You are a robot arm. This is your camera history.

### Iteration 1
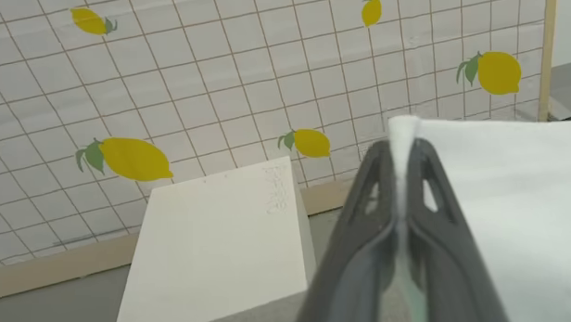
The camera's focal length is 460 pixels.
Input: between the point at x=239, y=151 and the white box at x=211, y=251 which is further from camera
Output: the point at x=239, y=151
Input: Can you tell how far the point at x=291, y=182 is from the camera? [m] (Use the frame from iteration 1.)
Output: 0.699 metres

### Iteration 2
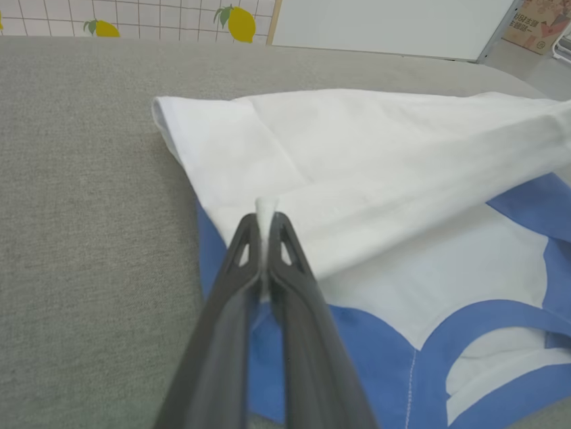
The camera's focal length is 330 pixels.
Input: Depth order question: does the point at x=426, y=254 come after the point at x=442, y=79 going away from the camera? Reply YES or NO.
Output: NO
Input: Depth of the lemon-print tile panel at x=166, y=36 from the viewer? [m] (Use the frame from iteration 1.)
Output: 0.628 metres

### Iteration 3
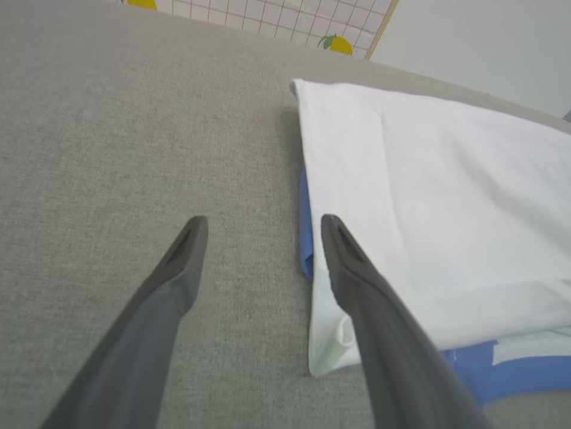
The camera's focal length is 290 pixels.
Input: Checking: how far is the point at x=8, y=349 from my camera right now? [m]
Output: 0.106 metres

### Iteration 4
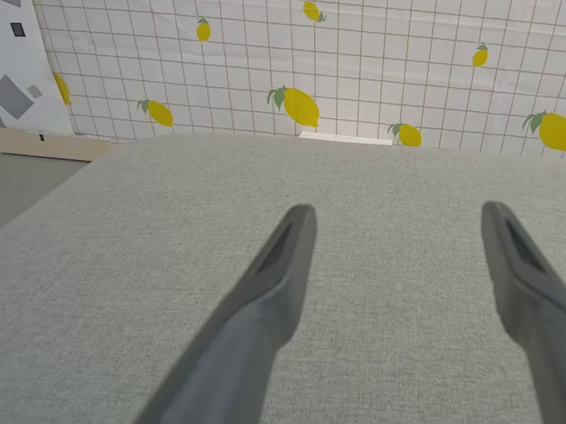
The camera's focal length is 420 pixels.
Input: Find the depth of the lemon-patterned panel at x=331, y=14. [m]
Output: 0.833 metres
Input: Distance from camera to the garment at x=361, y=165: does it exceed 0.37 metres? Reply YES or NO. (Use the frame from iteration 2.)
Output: NO
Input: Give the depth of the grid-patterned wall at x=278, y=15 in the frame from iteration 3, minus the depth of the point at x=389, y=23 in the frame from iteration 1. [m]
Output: 0.156 metres

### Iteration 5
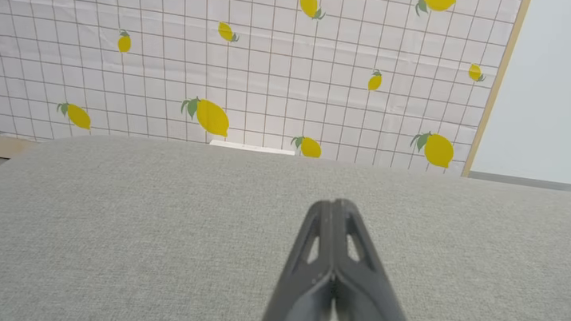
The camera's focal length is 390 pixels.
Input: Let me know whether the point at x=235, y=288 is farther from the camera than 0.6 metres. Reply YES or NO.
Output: NO
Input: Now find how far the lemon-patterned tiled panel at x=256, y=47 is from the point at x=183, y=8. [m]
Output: 0.176 metres
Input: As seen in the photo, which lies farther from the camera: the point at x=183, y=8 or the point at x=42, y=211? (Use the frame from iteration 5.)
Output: the point at x=183, y=8
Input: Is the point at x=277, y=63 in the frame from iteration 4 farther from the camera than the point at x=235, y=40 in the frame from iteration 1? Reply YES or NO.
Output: YES
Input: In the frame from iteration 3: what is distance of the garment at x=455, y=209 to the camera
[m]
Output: 0.215 metres
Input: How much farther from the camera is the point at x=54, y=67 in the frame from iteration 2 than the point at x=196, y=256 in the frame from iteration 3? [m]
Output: 0.169 metres
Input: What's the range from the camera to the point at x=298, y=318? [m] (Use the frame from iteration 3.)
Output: 0.154 metres
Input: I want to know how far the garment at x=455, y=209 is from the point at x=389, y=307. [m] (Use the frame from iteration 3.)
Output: 0.173 metres
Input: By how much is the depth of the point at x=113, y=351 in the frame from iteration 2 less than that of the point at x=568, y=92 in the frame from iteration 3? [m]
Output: 1.185 metres
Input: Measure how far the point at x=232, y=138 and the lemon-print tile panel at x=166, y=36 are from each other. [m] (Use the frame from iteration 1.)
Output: 0.178 metres
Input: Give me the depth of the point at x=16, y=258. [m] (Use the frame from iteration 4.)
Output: 0.343 metres
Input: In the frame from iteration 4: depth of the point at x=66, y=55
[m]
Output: 1.049 metres
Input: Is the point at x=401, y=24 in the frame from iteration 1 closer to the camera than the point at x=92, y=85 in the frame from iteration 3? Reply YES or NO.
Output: NO
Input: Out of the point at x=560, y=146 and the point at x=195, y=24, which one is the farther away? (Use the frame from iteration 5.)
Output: the point at x=560, y=146
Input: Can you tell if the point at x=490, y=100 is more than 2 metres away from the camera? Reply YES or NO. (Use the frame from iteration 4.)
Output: NO
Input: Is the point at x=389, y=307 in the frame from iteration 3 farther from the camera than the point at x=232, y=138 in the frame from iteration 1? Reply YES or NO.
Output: NO
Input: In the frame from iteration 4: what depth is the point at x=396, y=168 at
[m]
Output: 0.390 metres
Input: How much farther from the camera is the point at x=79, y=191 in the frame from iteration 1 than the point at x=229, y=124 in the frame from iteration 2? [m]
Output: 0.555 metres
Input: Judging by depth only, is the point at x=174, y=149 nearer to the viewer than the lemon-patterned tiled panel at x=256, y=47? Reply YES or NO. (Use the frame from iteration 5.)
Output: YES
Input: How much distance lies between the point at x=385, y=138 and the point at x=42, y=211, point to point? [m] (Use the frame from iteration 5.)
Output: 0.802 metres
